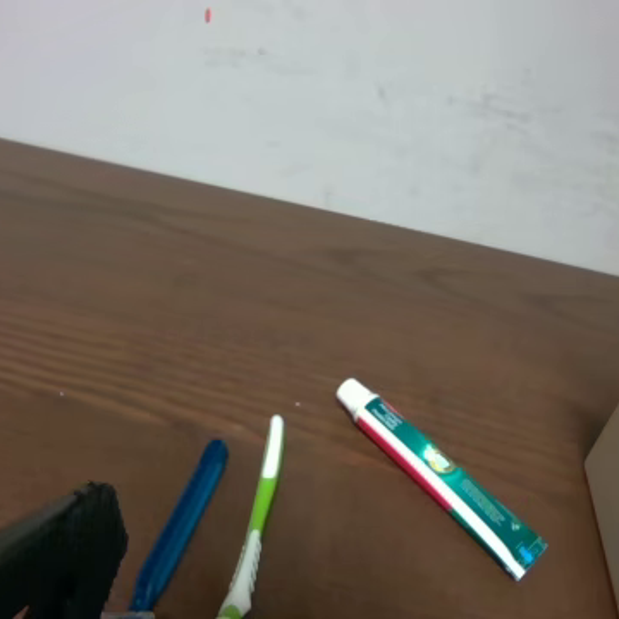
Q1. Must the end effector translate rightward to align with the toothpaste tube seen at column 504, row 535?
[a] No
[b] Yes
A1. [b] Yes

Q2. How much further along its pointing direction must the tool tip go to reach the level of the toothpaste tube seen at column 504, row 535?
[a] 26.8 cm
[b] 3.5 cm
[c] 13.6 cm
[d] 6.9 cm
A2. [c] 13.6 cm

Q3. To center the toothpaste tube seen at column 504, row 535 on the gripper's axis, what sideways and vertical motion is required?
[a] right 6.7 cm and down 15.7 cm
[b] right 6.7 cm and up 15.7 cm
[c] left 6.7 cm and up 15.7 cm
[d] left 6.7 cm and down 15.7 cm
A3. [a] right 6.7 cm and down 15.7 cm

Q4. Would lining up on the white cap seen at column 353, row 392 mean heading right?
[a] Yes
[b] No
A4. [b] No

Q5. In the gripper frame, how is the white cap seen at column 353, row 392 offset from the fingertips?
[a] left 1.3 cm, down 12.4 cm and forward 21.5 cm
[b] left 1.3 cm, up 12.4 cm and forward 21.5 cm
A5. [a] left 1.3 cm, down 12.4 cm and forward 21.5 cm

